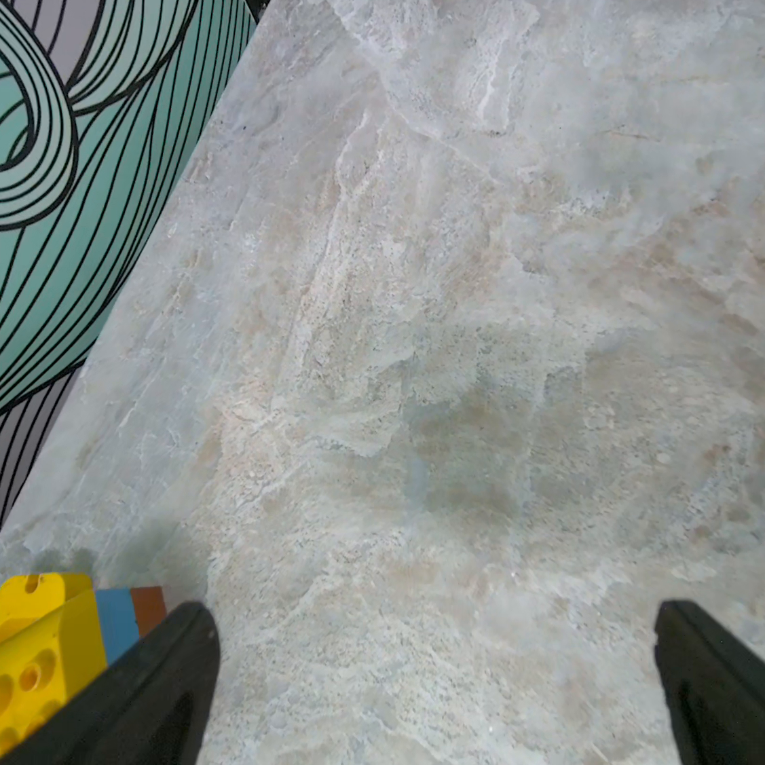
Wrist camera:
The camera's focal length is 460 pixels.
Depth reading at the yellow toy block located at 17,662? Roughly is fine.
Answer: Around 16 cm
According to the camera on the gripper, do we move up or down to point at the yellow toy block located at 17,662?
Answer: Down
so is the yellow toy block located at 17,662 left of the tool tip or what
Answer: Yes
